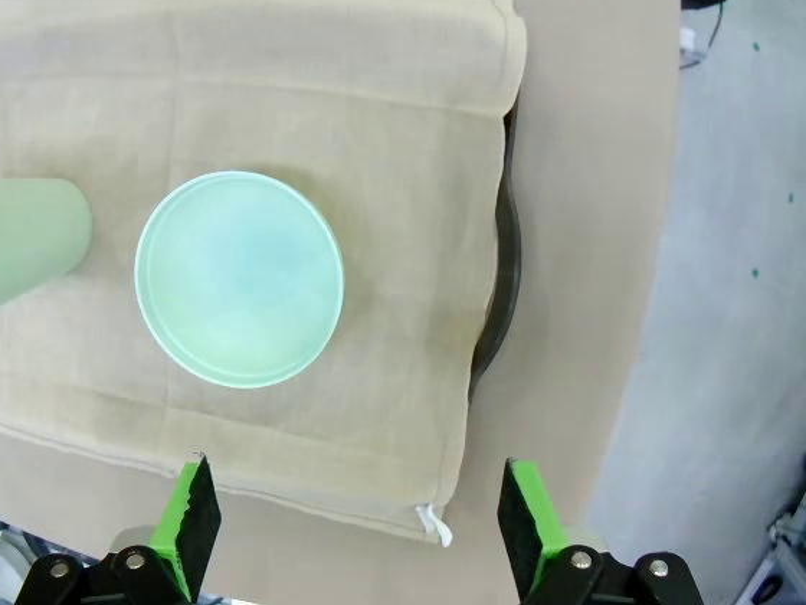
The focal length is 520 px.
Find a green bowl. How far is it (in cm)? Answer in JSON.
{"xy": [241, 277], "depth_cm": 29.6}
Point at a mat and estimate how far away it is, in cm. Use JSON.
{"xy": [318, 88], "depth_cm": 27.4}
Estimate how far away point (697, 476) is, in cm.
127.7
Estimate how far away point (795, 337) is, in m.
1.110
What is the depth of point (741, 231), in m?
1.061
